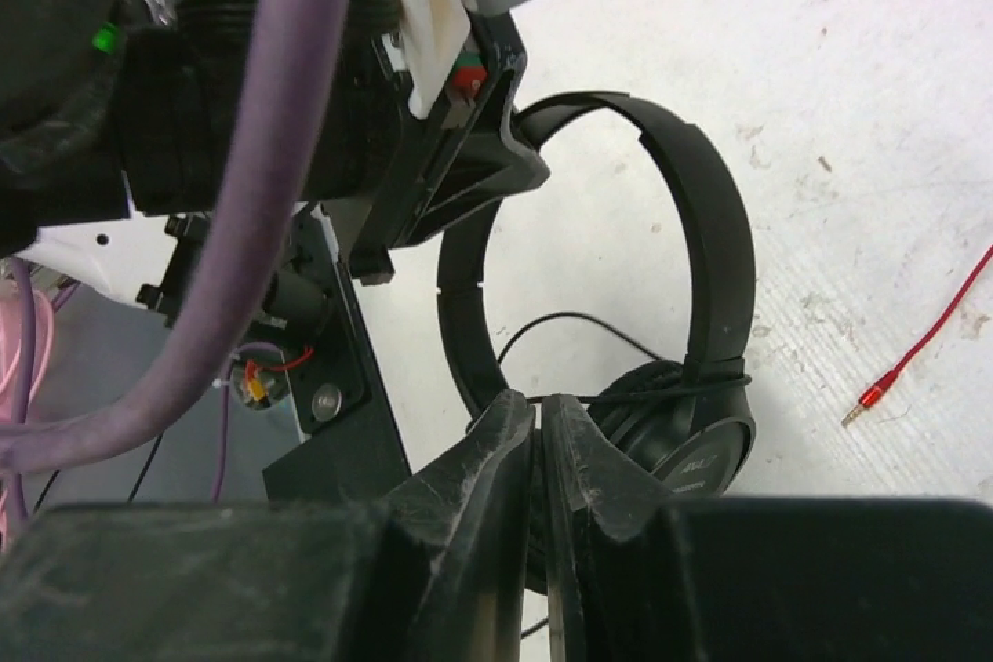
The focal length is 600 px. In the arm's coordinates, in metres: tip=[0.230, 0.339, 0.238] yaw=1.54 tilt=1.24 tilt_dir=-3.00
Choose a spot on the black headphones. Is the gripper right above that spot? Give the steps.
Black headphones: at (670, 413)
Where the gripper would land: (712, 478)
Gap right in the picture ~ 0.020 m, after correcting for the viewing angle (in raw pixels, the point is left of the landing spot)
Gap up in the picture ~ 0.006 m
Picture right, in the arm's axes = (cos(yaw), sin(yaw)) = (cos(1.54), sin(1.54)) = (0.031, 1.000)
Picture up, in the arm's axes = (-sin(yaw), cos(yaw)) = (-1.000, 0.031)
Move = gap right * picture right + gap up * picture up = 0.020 * (0.031, 1.000) + 0.006 * (-1.000, 0.031) = (-0.005, 0.020) m
New position = tip + move = (0.230, 0.339) + (-0.005, 0.020) = (0.225, 0.359) m
Distance to move = sqrt((-0.005)**2 + 0.020**2) = 0.021 m
Lined up (within 0.02 m)? 0.021 >= 0.02, so no
